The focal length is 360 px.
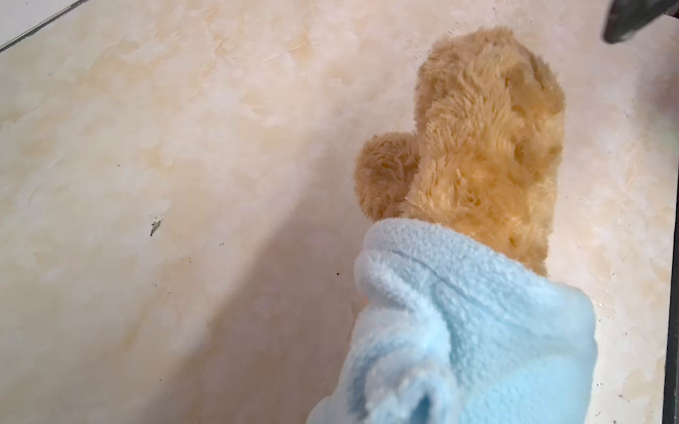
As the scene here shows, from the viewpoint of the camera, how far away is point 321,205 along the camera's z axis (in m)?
0.329

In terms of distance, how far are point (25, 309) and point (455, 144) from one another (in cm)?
33.6

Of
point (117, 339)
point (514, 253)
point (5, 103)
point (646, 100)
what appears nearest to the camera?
point (514, 253)

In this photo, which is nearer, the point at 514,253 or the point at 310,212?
the point at 514,253

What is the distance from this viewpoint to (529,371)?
0.090m

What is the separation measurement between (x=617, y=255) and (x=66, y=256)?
0.457 m

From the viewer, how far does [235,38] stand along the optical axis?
451 mm

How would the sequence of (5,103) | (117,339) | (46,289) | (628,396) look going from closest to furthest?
(628,396), (117,339), (46,289), (5,103)

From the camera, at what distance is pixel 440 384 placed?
68 mm

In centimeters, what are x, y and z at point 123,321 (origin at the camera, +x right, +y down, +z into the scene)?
(-15.3, 7.4, 29.4)

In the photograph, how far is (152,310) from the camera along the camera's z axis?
0.972 ft

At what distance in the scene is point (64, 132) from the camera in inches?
15.38

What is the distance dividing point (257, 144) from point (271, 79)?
88 millimetres

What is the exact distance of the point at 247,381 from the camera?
0.265 meters

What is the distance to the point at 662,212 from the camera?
295 millimetres

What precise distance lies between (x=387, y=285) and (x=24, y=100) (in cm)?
46.9

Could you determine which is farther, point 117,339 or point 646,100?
point 646,100

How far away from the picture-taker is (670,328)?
9.77 inches

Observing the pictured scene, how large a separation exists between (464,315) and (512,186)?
4.9 centimetres

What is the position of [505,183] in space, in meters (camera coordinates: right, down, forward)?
(0.055, -0.009, 0.111)

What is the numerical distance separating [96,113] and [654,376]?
54.1 centimetres

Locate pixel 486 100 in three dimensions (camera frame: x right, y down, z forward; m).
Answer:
(0.050, -0.036, 0.114)
